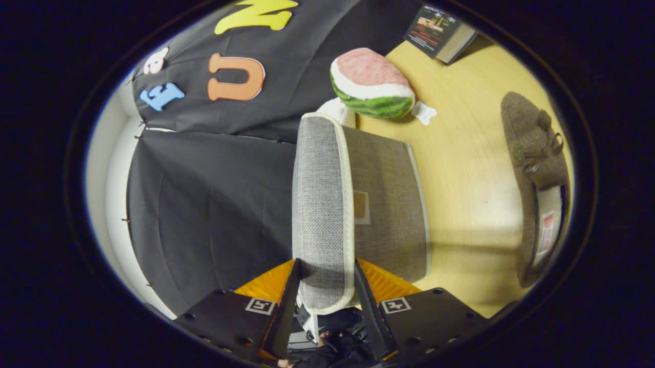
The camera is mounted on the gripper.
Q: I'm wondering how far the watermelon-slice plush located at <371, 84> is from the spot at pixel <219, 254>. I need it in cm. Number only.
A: 119.0
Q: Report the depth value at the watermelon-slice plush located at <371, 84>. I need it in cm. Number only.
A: 22.9
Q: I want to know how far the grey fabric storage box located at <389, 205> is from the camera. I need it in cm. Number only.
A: 19.5
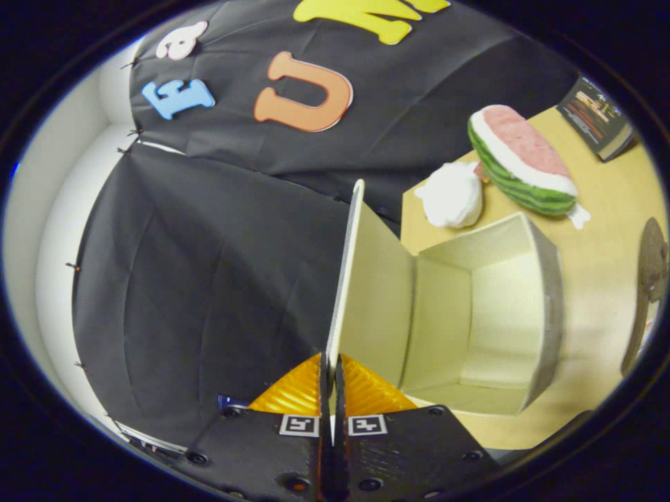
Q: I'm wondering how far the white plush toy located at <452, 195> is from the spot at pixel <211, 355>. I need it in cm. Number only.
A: 109.2
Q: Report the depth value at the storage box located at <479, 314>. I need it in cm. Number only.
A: 34.0
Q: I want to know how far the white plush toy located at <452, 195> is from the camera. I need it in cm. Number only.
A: 42.1
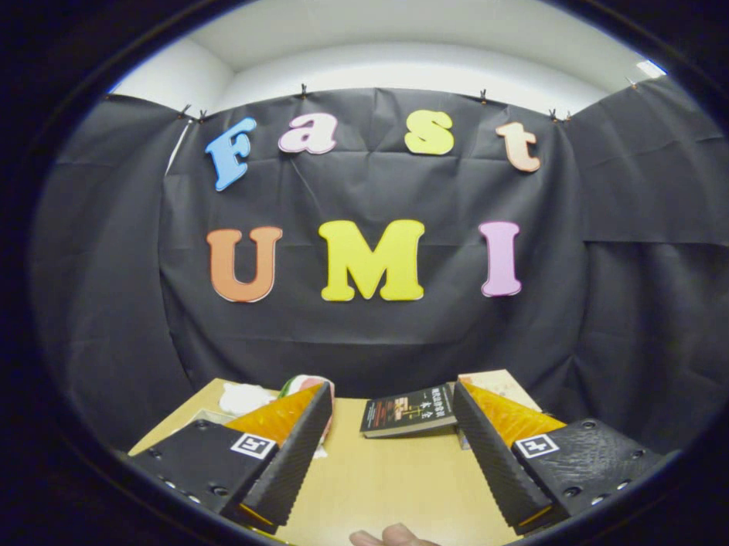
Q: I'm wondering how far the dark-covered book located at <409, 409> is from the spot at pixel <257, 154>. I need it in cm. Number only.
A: 119.9
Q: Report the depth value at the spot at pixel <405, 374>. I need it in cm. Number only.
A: 82.5
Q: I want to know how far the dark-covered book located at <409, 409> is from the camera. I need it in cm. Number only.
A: 55.6
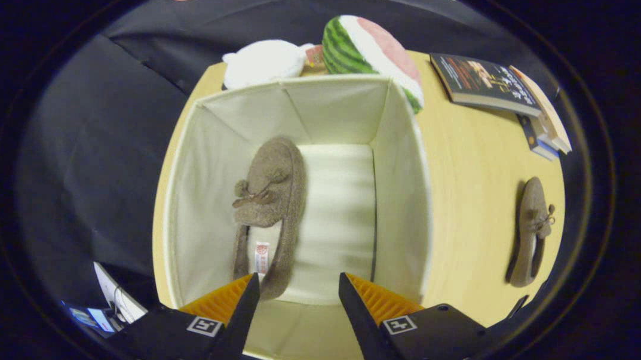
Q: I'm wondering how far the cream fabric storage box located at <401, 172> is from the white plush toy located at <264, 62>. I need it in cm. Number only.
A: 29.9
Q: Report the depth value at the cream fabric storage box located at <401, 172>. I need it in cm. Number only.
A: 15.7
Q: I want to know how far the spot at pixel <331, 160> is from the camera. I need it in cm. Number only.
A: 28.9
